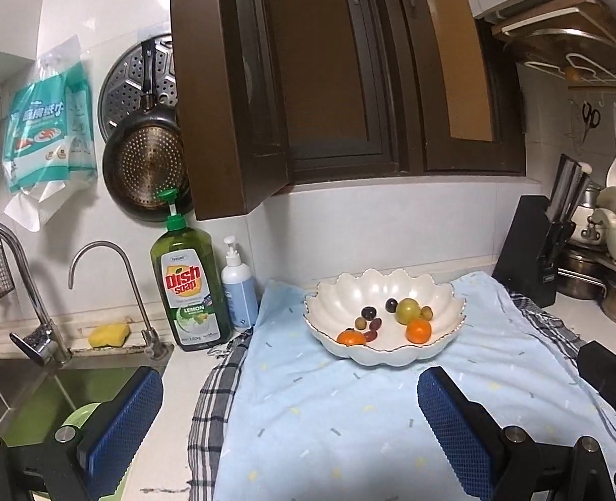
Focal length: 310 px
Which one's further back, the point at (205,49) or the point at (394,188)?
Options: the point at (205,49) | the point at (394,188)
=> the point at (394,188)
Work out how far the point at (95,348) is from the camera's viewpoint.
Options: 1.15 m | 0.57 m
=> 0.57 m
Do you think the point at (373,409) or the point at (167,391) is closer to the camera?
Options: the point at (373,409) | the point at (167,391)
=> the point at (373,409)
What's the z-distance of the point at (262,395) from the camera?
Options: 0.20 m | 0.05 m | 0.41 m | 0.10 m
=> 0.41 m
How far is it from the point at (373,409) over to the point at (205,49)?
Options: 0.95 m | 0.48 m
=> 0.48 m
What distance is the point at (484,248) from the camera at?
Options: 1.19 m | 0.70 m
=> 0.70 m
Taking depth into account, what's the distance between the point at (262,395) and the point at (167,391)?
Options: 0.09 m | 0.17 m | 0.33 m
=> 0.17 m
